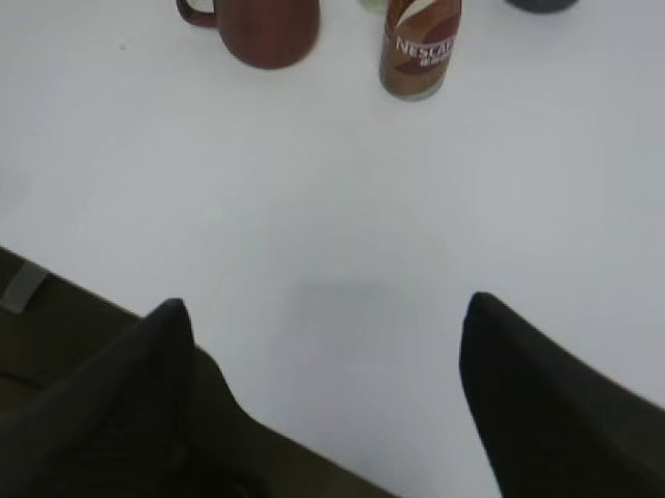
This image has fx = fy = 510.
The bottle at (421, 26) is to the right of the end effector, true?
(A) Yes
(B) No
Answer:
A
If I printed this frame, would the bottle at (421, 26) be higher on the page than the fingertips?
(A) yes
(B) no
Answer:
A
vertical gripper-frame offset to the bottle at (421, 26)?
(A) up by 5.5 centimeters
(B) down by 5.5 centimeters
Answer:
A
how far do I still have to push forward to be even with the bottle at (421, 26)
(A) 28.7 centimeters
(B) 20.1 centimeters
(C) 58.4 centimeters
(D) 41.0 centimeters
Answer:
A
